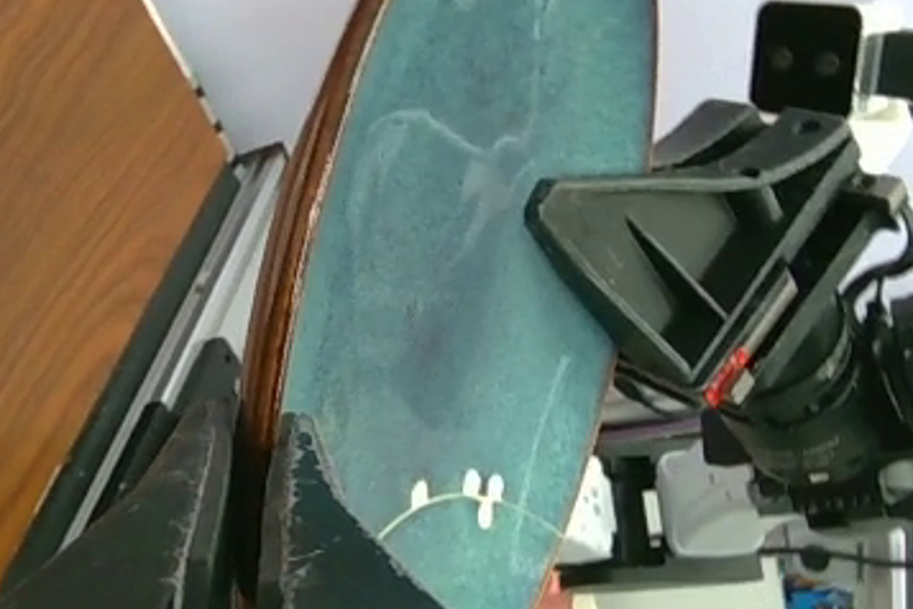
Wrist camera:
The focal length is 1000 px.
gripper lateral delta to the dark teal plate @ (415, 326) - 3.1 centimeters to the right
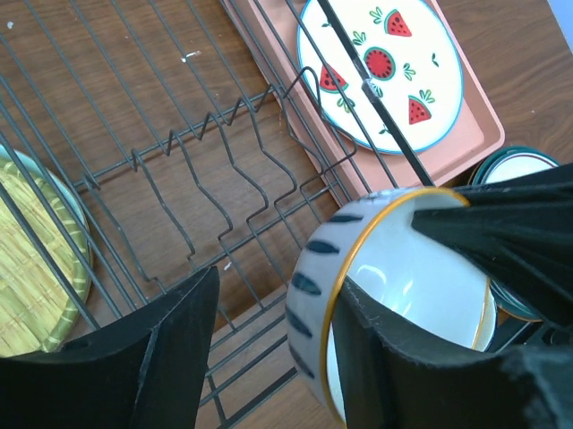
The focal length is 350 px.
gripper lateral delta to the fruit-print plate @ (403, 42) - 13.9 centimeters to the right
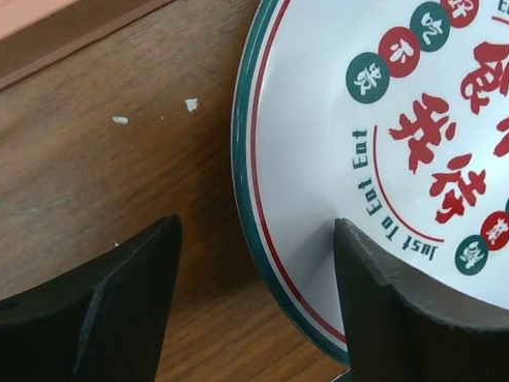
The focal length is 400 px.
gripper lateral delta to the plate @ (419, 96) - 6.3 centimeters to the right
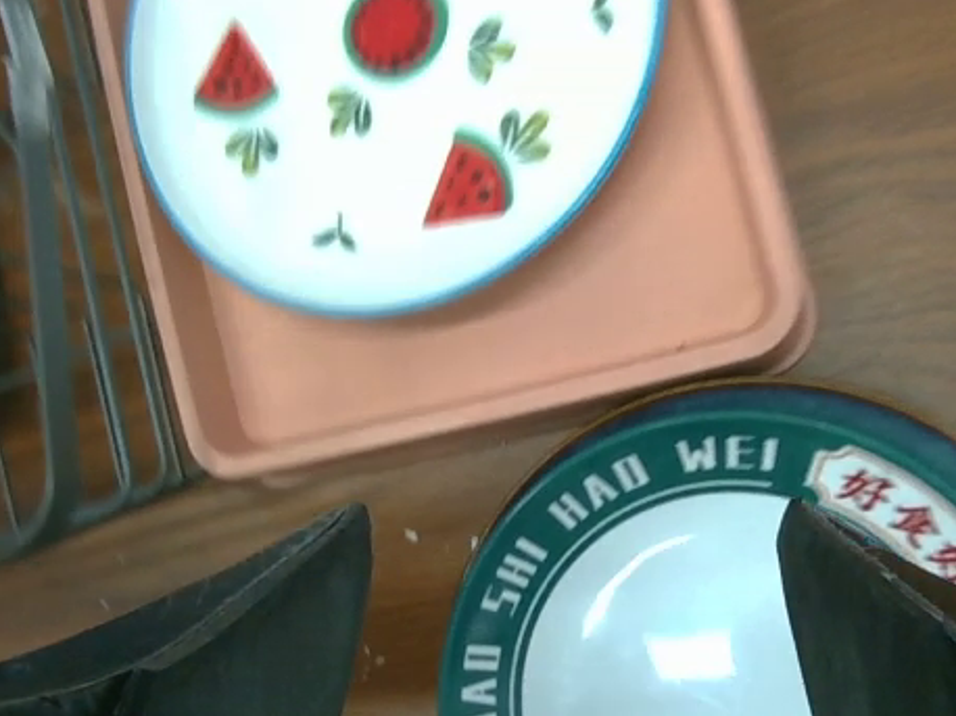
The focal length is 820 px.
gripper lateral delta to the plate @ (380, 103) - 7.1 centimeters to the left
